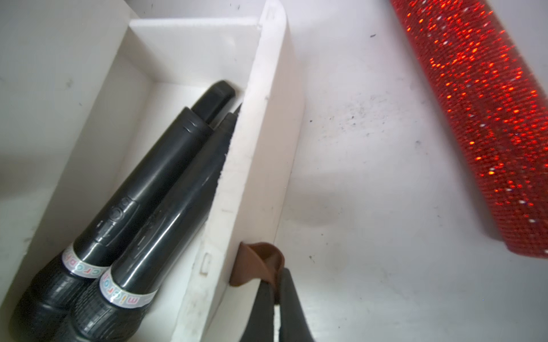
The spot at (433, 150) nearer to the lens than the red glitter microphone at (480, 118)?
no
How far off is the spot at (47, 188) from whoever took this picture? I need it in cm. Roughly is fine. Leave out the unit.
13
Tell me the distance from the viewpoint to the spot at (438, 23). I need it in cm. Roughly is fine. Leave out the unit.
12
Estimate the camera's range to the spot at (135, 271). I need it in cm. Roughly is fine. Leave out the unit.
13
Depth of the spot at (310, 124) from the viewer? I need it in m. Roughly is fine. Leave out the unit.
0.16
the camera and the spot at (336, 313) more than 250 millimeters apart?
no
